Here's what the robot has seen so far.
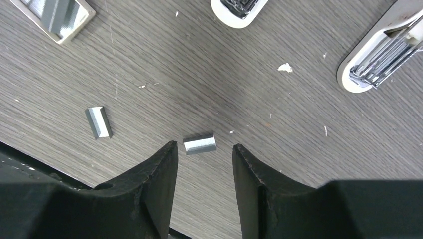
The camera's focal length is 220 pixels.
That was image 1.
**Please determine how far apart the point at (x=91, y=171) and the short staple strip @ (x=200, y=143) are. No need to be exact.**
10 centimetres

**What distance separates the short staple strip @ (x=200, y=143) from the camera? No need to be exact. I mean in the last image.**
18 centimetres

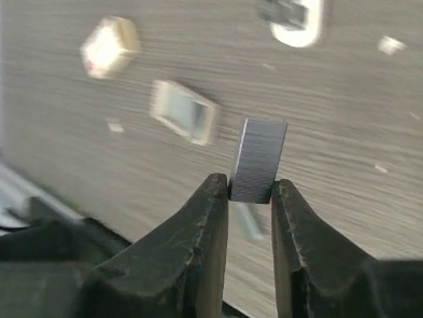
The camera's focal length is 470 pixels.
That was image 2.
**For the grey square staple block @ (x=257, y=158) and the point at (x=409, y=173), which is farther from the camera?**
the point at (x=409, y=173)

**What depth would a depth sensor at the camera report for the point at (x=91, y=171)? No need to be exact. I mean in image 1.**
20 centimetres

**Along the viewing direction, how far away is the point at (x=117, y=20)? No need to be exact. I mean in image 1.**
14 centimetres

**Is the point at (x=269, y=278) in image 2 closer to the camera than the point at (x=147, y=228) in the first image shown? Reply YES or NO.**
NO

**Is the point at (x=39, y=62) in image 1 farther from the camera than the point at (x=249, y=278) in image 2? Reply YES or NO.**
NO

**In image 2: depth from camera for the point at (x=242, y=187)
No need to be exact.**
14 centimetres

